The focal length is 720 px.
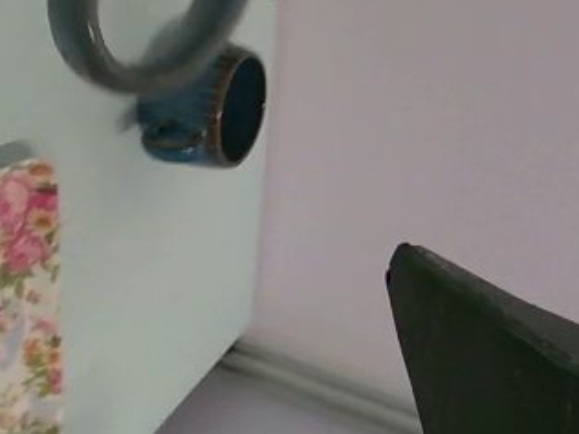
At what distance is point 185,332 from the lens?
24.39 inches

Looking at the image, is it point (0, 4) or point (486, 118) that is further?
point (486, 118)

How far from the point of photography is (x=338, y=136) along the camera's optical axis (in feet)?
2.17

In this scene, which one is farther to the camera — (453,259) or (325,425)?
(325,425)

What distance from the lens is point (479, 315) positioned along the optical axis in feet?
0.36

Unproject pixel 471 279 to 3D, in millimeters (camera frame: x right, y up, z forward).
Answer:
(29, -10, 124)

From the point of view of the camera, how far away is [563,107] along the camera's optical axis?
578 millimetres

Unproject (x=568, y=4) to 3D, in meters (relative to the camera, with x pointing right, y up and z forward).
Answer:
(0.203, 0.157, 0.550)

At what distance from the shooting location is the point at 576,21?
1.812 ft

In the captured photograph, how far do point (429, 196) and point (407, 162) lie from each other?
3.6 centimetres

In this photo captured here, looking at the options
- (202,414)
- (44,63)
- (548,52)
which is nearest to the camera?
(44,63)

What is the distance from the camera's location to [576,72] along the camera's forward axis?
0.56 metres

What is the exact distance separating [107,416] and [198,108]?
0.24m

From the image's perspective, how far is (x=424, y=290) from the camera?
0.434ft

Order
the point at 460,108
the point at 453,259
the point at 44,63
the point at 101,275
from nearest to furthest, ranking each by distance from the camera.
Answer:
the point at 44,63
the point at 101,275
the point at 460,108
the point at 453,259

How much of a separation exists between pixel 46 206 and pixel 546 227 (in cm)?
41.6

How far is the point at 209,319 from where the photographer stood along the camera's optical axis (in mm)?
663

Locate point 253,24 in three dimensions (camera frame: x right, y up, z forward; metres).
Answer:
(-0.030, 0.160, 0.592)

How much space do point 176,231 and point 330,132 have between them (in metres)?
0.19

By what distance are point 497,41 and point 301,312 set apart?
0.33m

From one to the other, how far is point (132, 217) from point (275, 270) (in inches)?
11.06

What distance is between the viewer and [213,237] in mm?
620

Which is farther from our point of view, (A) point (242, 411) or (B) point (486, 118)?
(A) point (242, 411)
